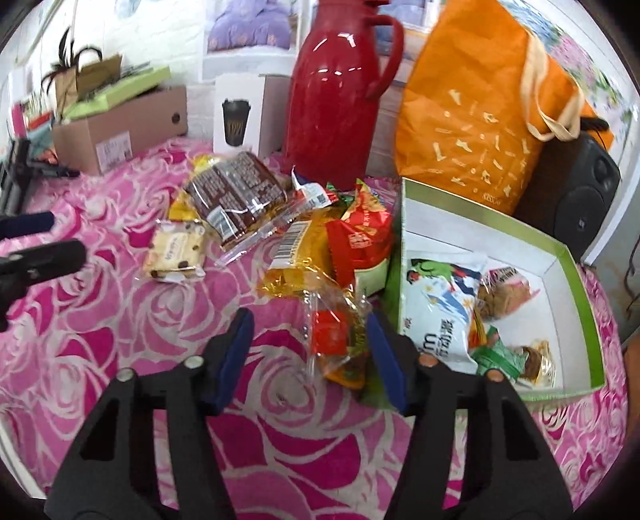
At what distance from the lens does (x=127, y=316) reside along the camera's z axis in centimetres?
16.6

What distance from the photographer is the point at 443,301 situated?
15.2cm

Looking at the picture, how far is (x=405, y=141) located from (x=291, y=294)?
9.54 inches

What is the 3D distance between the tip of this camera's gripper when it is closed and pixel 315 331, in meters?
0.01

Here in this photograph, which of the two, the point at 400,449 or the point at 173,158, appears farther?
the point at 173,158

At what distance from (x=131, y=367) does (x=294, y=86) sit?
366 millimetres

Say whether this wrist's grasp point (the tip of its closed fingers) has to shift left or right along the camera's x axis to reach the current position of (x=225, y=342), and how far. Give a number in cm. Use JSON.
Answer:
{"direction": "left", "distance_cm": 3.3}

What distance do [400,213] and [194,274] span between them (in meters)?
0.19

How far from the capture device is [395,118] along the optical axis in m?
0.35

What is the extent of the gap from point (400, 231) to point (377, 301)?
67mm

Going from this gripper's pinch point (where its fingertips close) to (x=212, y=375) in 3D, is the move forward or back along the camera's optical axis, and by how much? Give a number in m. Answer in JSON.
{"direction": "back", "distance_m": 0.060}

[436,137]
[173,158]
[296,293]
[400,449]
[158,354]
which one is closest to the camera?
[400,449]

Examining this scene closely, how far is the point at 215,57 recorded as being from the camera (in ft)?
1.14

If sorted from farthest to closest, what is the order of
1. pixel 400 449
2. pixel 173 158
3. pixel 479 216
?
pixel 173 158
pixel 479 216
pixel 400 449

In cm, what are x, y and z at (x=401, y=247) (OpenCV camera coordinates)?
(6.7, -0.3, 17.0)

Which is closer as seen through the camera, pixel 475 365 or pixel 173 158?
pixel 475 365

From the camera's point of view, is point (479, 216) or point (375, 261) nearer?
point (375, 261)

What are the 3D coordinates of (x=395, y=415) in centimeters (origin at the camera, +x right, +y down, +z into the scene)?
(6.3, 12.0, 14.2)

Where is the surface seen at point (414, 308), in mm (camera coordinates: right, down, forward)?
(75, 40, 161)

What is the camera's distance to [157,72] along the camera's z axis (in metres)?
0.32

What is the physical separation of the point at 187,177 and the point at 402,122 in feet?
1.00

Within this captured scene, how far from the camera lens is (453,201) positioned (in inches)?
9.26

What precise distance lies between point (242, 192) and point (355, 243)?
11.7 centimetres

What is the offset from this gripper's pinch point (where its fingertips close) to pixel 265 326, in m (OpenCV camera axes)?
(-0.035, 0.022, 0.053)

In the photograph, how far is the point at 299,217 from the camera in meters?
0.23

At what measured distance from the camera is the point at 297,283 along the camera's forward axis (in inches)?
7.37

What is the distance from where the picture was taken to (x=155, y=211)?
0.26 m
